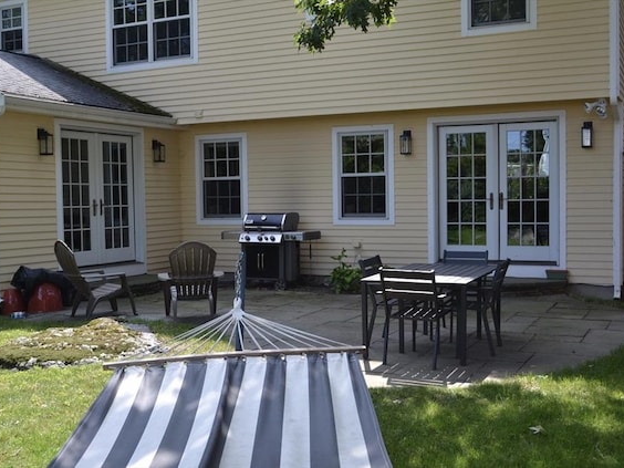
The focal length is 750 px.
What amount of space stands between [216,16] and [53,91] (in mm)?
2944

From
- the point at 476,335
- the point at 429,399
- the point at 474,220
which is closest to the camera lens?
the point at 429,399

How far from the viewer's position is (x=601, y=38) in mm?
9649

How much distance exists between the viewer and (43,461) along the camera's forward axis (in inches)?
164

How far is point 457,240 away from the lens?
1117 centimetres

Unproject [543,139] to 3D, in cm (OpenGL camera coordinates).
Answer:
(328, 133, -1058)

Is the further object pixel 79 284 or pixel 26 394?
pixel 79 284

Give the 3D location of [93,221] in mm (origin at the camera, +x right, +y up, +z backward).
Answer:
(-3375, 188, -11621)

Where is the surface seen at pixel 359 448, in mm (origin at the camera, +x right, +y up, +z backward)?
(179, -818, -2858)

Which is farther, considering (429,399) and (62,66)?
(62,66)

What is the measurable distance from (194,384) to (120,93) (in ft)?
34.4

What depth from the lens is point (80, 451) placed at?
2937mm

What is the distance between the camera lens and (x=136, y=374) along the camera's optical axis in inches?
130

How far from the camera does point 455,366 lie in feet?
20.6

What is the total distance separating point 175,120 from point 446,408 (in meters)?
8.74

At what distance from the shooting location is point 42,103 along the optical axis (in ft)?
33.0

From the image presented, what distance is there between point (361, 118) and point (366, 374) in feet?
20.6

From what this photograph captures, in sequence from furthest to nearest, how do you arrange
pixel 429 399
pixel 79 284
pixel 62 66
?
pixel 62 66
pixel 79 284
pixel 429 399

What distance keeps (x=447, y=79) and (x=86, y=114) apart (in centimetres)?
516

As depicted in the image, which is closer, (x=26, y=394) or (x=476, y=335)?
(x=26, y=394)

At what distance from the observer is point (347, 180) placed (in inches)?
468

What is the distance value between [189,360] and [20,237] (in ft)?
25.1

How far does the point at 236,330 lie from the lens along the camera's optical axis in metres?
3.96
